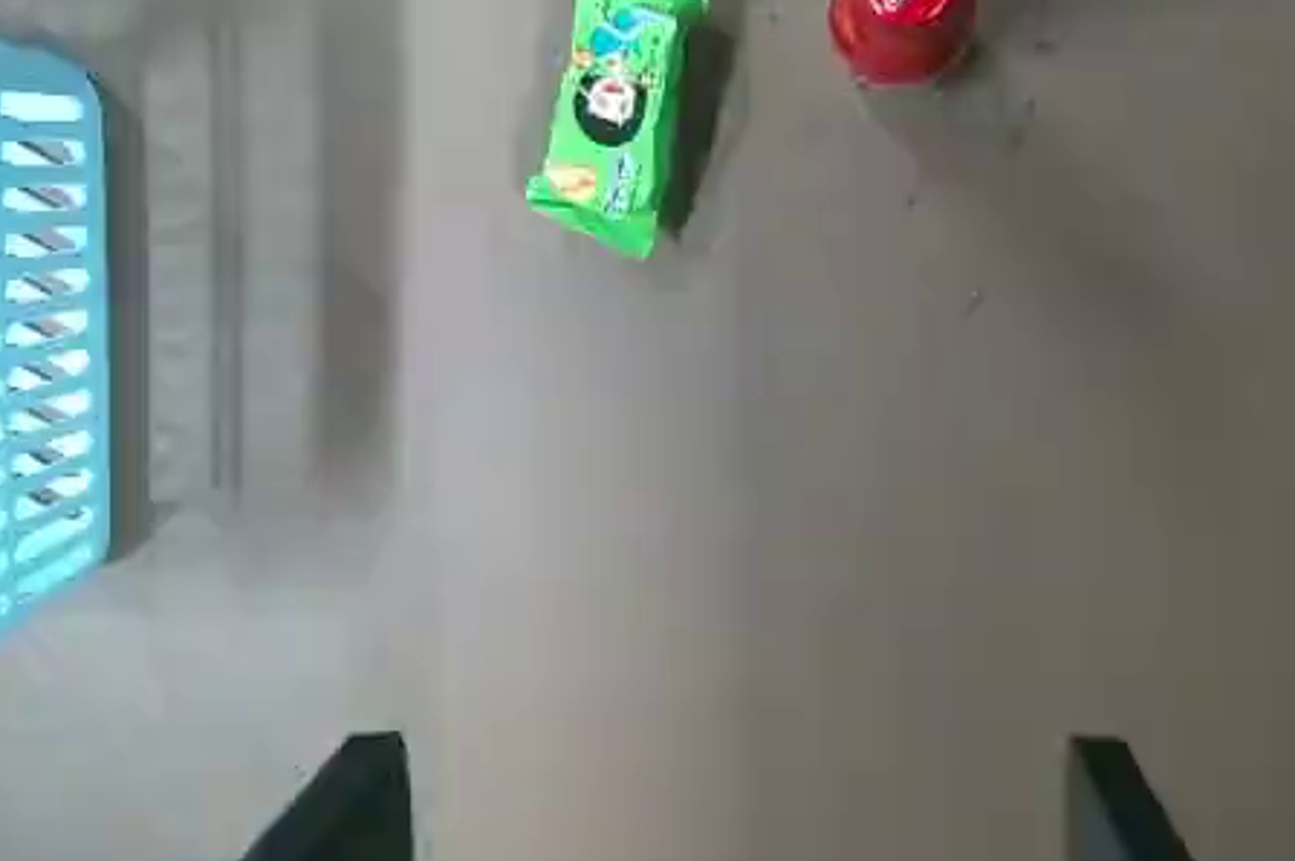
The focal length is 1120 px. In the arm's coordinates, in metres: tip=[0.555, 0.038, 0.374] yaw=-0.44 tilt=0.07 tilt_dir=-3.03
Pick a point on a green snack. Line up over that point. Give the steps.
Green snack: at (602, 183)
Going straight down, the gripper lands at: (842, 348)
Gap right in the image ≈ -0.102 m
Gap up in the image ≈ 0.078 m
Image right, in the arm's axes = (cos(yaw), sin(yaw)) = (cos(-0.44), sin(-0.44)) = (0.905, -0.426)
Image up, in the arm's axes = (-sin(yaw), cos(yaw)) = (0.426, 0.905)
Move = gap right × image right + gap up × image up = -0.102 × (0.905, -0.426) + 0.078 × (0.426, 0.905) = (-0.059, 0.114) m
Goal = tip + move = (0.555, 0.038) + (-0.059, 0.114) = (0.496, 0.152) m
Distance to move = √((-0.059)² + 0.114²) = 0.128 m
Lined up before moving (within 0.02 m)? 0.128 ≥ 0.02, so no
